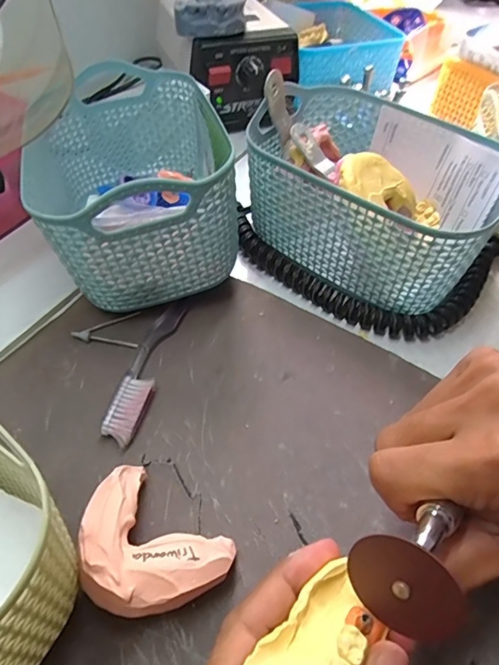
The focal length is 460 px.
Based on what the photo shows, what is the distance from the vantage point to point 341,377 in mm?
281

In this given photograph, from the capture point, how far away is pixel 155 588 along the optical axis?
18.1 cm

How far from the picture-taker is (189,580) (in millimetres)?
186

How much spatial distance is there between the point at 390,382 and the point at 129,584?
179mm

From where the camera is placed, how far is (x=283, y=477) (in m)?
0.241

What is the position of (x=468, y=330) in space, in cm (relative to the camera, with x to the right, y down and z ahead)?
(14.8, -0.1, 31.4)

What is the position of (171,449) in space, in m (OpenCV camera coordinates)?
(-0.042, 0.062, 0.246)

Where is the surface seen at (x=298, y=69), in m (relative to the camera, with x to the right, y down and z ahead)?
(0.046, -0.248, 0.438)

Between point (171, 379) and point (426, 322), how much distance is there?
166 millimetres

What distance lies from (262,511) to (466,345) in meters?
0.175

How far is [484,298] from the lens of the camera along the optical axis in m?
0.332

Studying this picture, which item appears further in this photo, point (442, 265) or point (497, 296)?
point (497, 296)

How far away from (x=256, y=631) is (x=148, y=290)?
18.8 centimetres

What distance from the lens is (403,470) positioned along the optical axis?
0.169 m

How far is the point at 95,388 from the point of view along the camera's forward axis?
26.9cm

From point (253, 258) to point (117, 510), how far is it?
0.199 meters

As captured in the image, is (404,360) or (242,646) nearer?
(242,646)

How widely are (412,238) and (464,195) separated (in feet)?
0.333

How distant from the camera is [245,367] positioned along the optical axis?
28.3cm

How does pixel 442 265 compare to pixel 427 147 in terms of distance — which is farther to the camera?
pixel 427 147

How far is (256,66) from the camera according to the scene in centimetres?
40.7

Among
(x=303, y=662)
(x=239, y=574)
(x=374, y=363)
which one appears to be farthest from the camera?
(x=374, y=363)

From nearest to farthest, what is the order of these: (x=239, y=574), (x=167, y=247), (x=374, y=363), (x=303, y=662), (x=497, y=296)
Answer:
(x=303, y=662) < (x=239, y=574) < (x=167, y=247) < (x=374, y=363) < (x=497, y=296)
